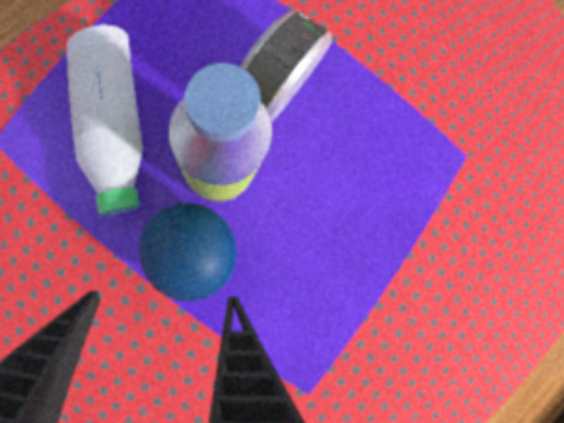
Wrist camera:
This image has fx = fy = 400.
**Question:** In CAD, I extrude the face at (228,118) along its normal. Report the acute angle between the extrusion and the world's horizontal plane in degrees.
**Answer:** Roughly 90°.

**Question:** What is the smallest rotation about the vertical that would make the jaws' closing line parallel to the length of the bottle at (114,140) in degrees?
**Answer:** Roughly 77°.

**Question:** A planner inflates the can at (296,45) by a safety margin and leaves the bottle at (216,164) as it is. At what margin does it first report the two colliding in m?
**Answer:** Roughly 0.01 m.

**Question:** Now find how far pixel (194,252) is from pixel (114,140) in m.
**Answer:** Roughly 0.09 m.

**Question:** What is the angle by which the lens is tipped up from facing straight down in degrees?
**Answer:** Roughly 11°.

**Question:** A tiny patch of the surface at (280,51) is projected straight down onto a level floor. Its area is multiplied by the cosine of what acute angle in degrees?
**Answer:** Roughly 14°.

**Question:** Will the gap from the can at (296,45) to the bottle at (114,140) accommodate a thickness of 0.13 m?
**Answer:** No.

